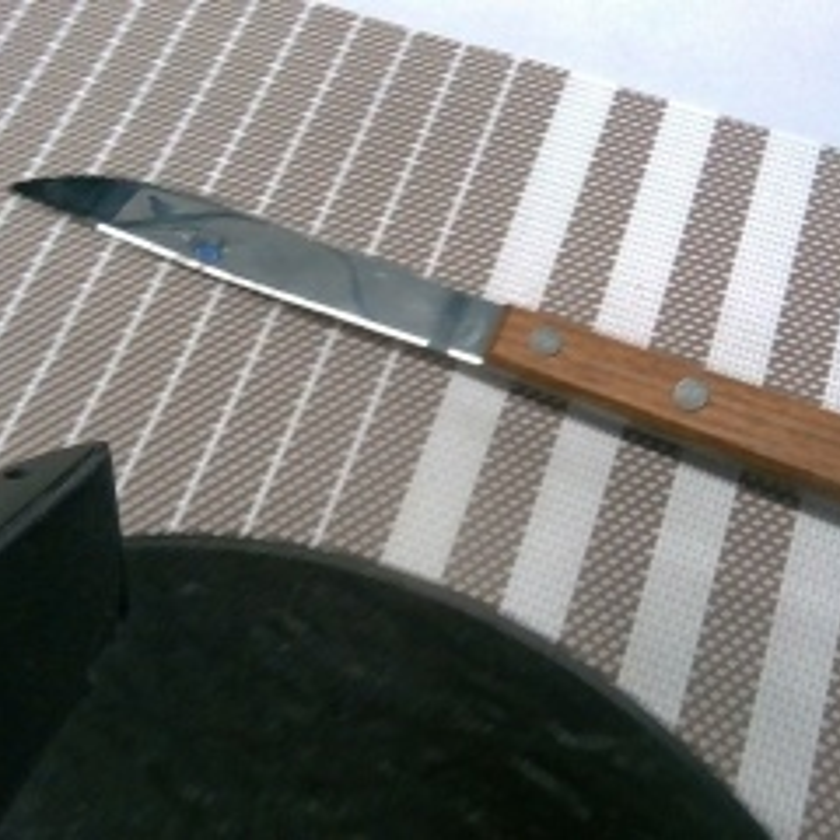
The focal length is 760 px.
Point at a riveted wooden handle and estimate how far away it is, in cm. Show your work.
Position in the image: (806, 446)
Endpoints: (685, 441), (711, 376)
Span in pixels = sqrt((711 - 685)^2 + (441 - 376)^2) = 70 px
Real span ≈ 1.2 cm
Depth = focal length * real span / span in pixels = 760 * 1.2 / 70 = 13.0 cm
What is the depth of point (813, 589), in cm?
13.1
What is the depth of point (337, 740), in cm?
11.1
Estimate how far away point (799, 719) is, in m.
0.125
